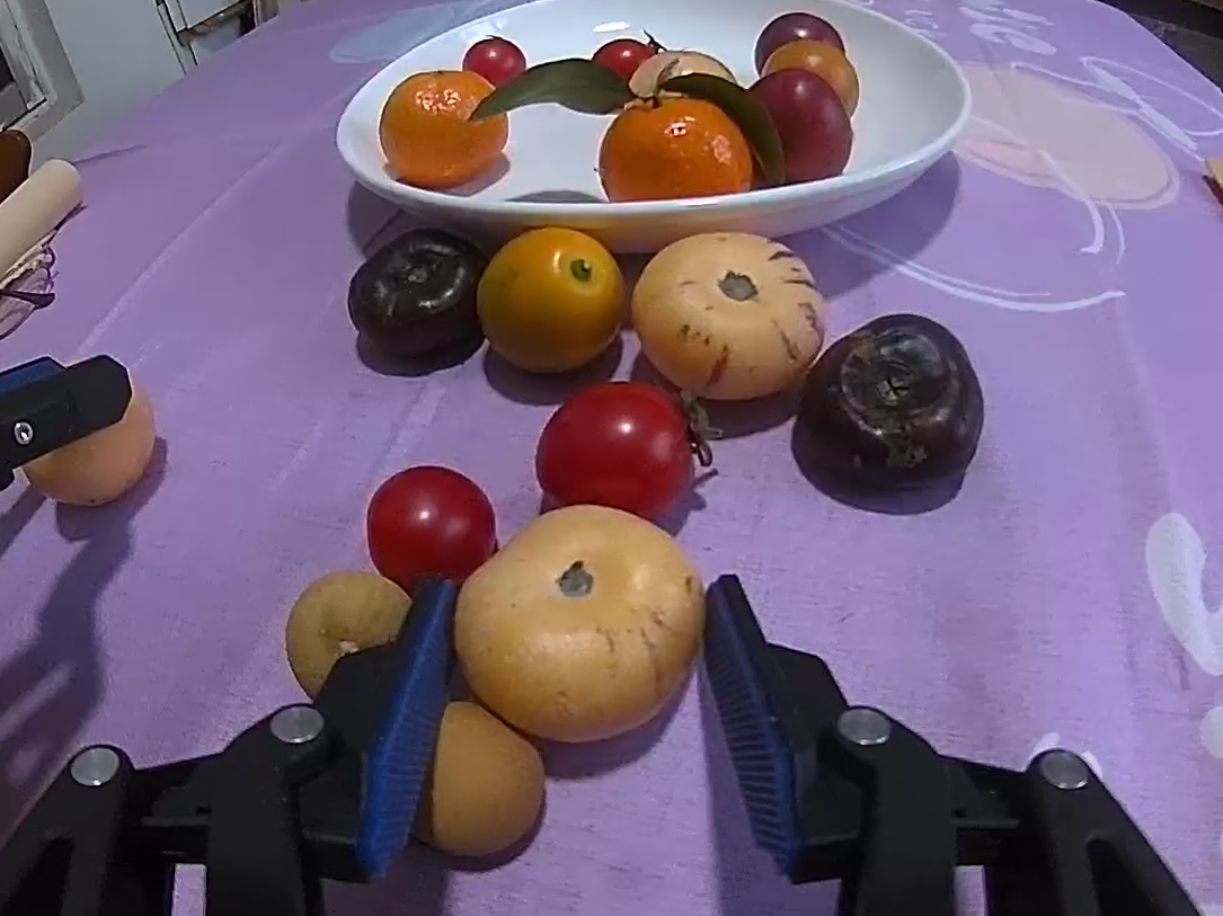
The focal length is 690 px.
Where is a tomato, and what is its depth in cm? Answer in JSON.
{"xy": [428, 518], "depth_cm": 13.6}
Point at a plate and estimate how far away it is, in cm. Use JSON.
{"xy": [911, 116], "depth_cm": 23.4}
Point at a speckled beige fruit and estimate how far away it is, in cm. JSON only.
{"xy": [340, 615], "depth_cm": 12.2}
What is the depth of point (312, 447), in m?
0.18
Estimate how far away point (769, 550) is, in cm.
14.5
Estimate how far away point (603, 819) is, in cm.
11.3
